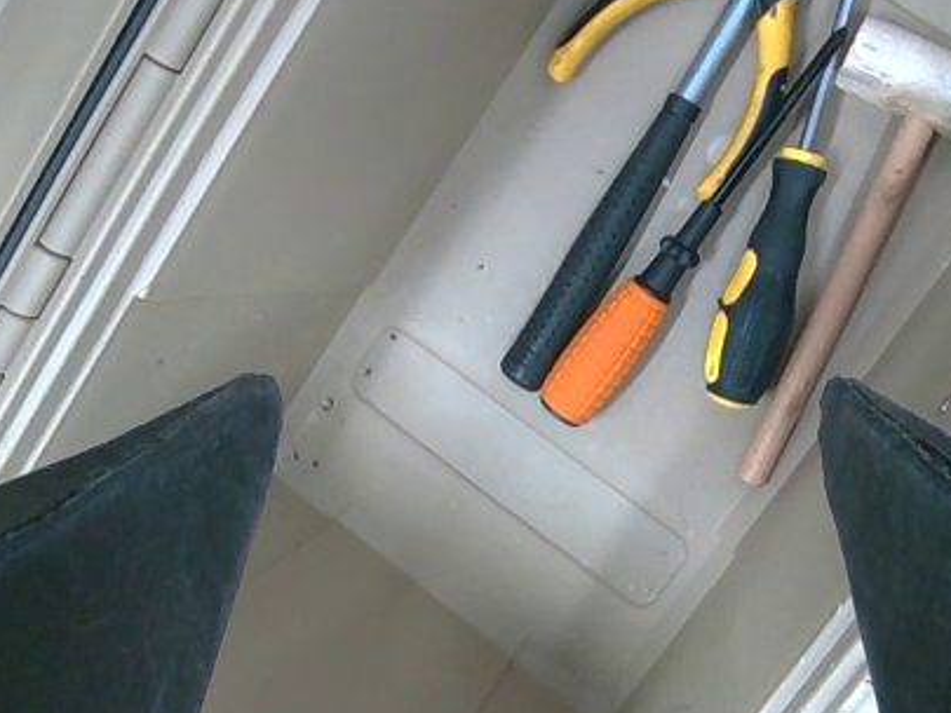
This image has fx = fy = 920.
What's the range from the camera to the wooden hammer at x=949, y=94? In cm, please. 33.2
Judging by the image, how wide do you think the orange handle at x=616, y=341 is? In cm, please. 2.5
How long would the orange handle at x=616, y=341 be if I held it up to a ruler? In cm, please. 6.2
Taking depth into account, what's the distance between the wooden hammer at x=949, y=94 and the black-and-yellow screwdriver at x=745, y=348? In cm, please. 11.9
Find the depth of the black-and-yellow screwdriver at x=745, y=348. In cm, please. 34.8
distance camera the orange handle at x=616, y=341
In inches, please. 14.3
